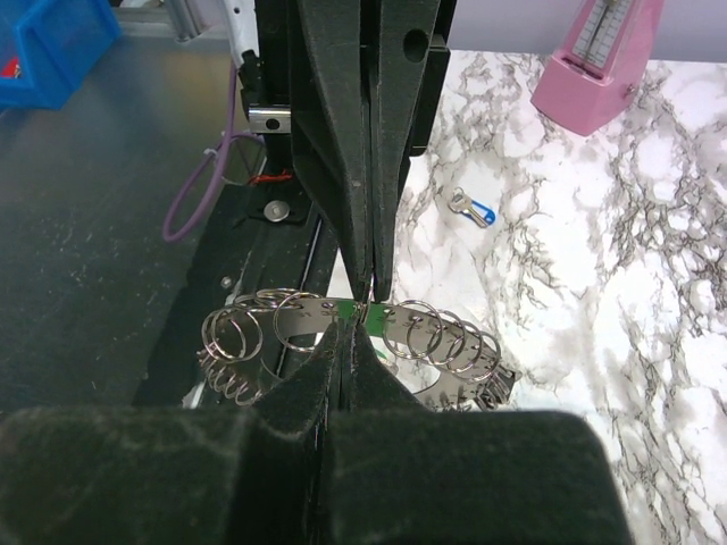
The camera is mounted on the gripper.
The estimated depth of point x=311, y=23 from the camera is 131 mm.
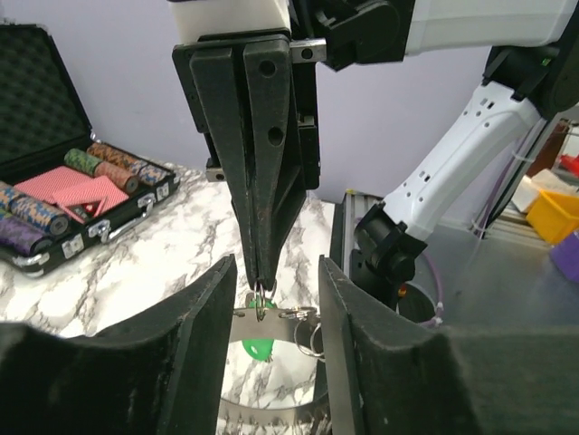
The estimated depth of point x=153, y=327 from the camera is 77 mm.
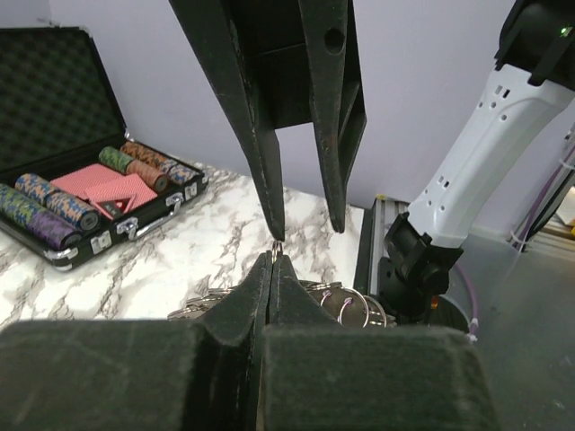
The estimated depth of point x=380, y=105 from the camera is 656 mm.
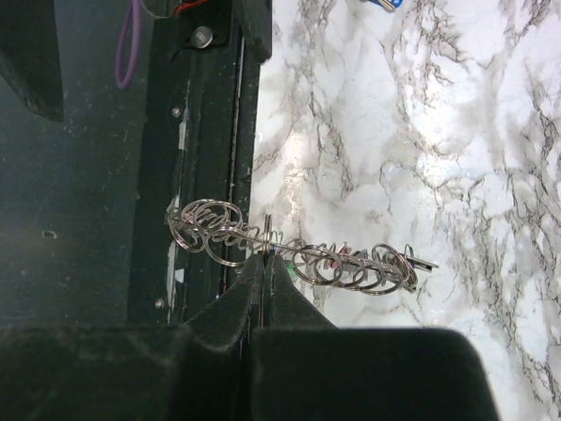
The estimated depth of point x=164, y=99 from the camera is 480 mm.
